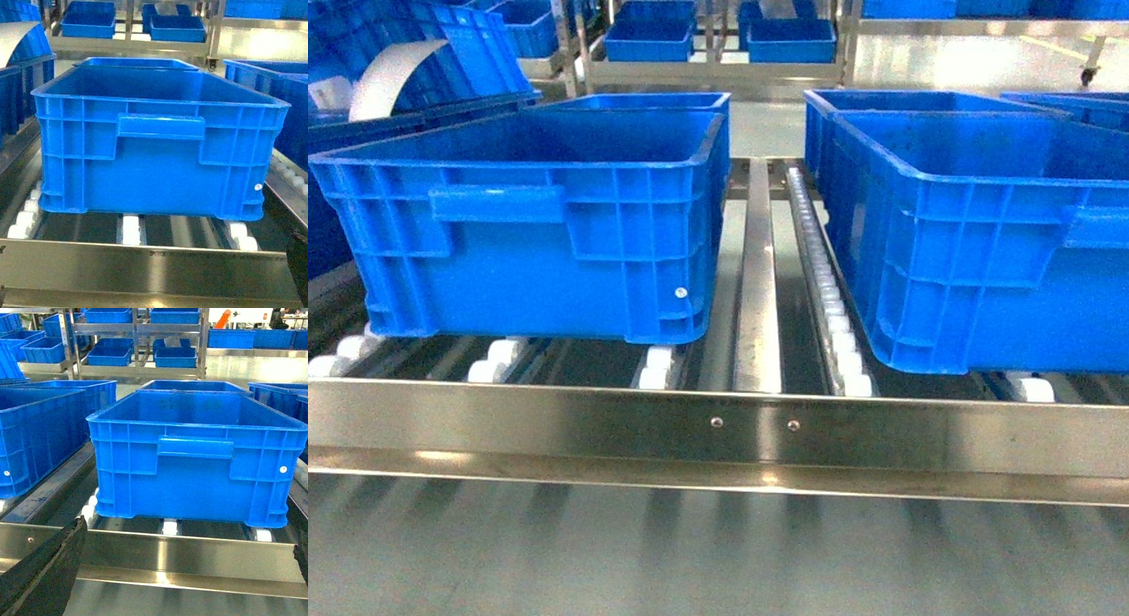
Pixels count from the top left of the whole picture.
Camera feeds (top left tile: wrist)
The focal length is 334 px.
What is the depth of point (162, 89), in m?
0.791
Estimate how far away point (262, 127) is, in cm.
39.7
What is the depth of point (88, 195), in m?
0.443
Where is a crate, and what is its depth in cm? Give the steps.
Location: (158, 141)
Opposite edges: (41, 133), (273, 143)
Size in the image = sqrt((273 - 41)**2 + (143 - 133)**2) = 232 px
Physical size ~ 28.7 cm
Distance from the camera = focal length * physical size / size in the image = 334 * 28.7 / 232 = 41.3 cm
